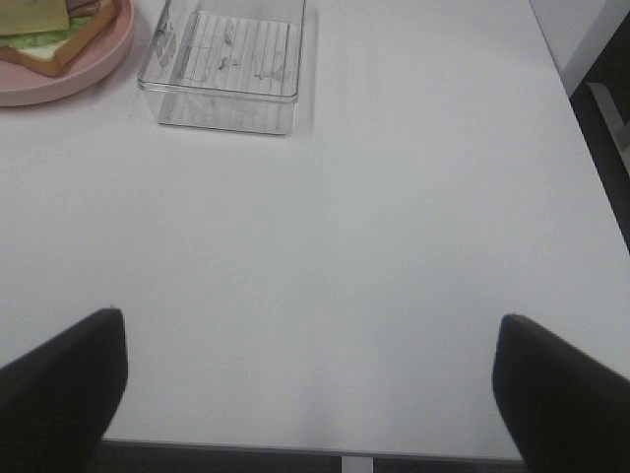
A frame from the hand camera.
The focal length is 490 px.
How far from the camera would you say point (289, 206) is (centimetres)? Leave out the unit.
40.0

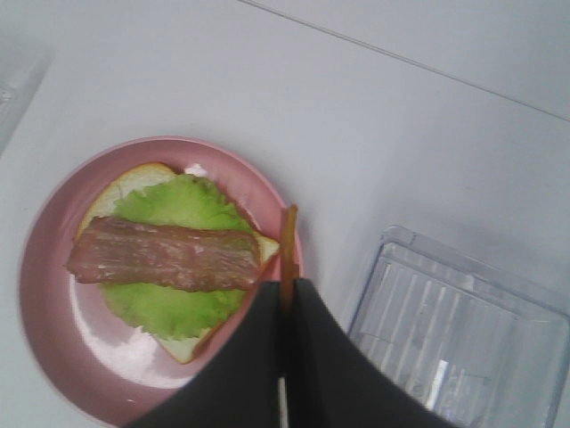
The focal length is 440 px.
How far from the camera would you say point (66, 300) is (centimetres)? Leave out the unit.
33.8

